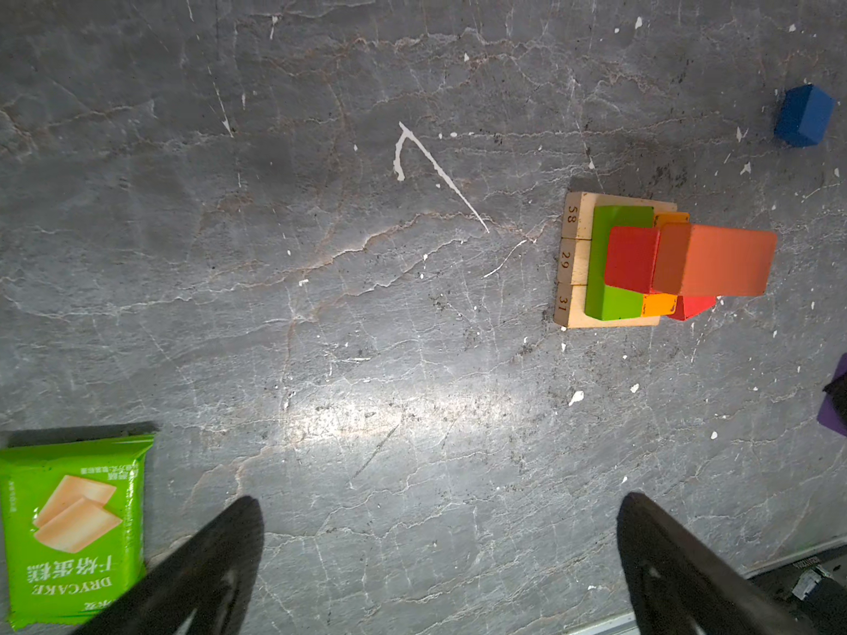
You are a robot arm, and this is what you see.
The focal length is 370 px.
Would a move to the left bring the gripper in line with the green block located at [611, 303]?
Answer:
nope
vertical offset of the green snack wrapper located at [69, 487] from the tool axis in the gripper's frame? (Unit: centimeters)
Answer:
4.2 centimeters down
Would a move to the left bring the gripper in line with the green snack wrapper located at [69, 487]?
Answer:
yep
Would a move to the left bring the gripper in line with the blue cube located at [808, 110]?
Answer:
nope
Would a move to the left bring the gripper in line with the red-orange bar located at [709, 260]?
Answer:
nope
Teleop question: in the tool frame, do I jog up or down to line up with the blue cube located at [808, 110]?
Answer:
up
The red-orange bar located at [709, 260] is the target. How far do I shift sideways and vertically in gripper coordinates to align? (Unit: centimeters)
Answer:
12.2 centimeters right; 3.2 centimeters up
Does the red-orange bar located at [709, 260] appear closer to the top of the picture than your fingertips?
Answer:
yep
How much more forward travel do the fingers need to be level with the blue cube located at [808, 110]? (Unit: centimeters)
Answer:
~22.0 centimeters
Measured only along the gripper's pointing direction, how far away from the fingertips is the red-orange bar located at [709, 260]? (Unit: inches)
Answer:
~3.6 inches
